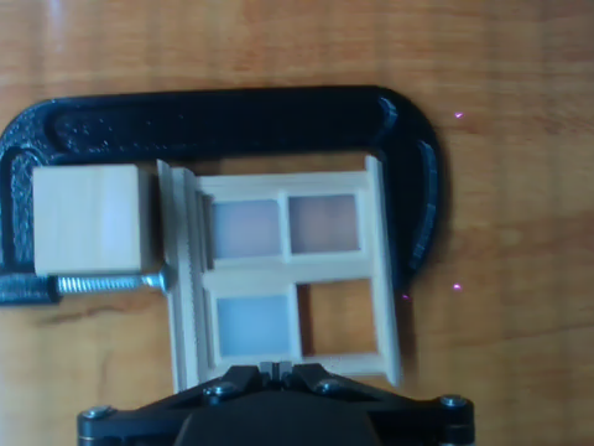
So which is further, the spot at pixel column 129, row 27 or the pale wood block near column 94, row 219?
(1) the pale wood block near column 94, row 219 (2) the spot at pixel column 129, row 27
2

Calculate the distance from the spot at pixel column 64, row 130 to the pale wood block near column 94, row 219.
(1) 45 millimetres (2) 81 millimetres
2

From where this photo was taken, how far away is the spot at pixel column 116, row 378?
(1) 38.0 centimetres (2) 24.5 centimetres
1

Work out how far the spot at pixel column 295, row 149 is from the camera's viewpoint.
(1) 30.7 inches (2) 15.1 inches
2

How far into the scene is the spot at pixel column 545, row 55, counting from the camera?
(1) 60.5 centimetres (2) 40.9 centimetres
2

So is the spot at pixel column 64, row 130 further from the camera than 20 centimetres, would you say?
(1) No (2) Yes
2

